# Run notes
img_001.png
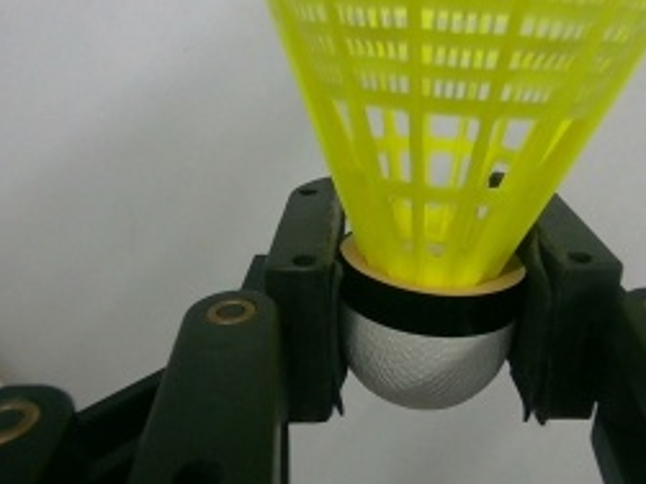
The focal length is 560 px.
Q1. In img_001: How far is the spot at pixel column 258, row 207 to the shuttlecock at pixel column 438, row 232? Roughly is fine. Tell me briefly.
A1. About 106 mm apart.

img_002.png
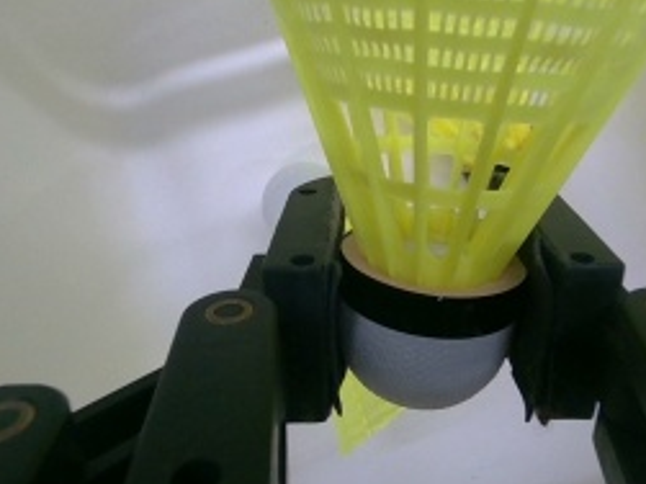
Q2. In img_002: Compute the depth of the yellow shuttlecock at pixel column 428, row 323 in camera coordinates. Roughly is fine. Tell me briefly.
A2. About 84 mm from the camera.

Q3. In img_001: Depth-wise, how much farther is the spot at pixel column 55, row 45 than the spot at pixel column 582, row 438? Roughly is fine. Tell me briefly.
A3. That's about 28 mm.

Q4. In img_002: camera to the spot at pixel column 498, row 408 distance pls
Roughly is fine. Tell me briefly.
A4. The spot at pixel column 498, row 408 sits about 183 mm away.

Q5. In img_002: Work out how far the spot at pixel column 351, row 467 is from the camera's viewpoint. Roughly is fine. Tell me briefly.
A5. 186 mm from the camera.

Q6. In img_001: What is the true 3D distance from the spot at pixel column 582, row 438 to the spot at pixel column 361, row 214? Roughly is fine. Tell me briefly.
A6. Best guess: 129 mm.

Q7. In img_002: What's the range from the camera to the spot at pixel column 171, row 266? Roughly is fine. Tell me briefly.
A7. It's about 190 mm away.

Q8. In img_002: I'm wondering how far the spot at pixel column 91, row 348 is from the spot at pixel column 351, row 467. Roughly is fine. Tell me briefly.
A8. Roughly 96 mm in a straight line.

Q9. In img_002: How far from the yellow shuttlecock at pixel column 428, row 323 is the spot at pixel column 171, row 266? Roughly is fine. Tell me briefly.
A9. Approximately 125 mm.

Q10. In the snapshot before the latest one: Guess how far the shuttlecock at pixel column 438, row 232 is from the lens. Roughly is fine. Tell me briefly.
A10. Somewhere near 81 mm.

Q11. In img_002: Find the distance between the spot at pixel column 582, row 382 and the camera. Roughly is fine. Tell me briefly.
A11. The spot at pixel column 582, row 382 sits about 82 mm away.

